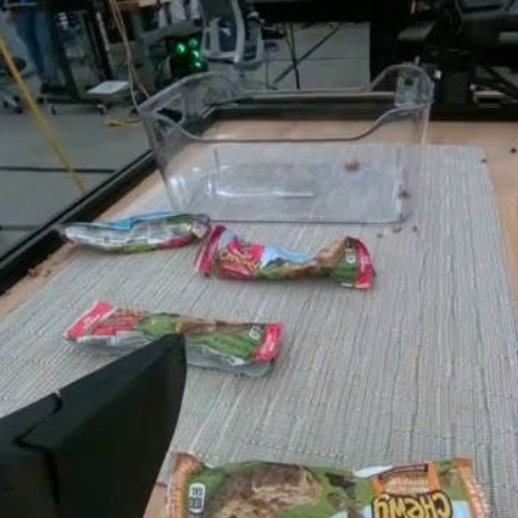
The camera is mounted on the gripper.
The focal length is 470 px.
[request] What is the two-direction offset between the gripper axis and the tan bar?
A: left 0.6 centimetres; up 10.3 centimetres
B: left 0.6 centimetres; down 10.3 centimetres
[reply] B: left 0.6 centimetres; down 10.3 centimetres
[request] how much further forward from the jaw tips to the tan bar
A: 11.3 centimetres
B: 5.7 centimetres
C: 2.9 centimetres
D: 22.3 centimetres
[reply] B: 5.7 centimetres
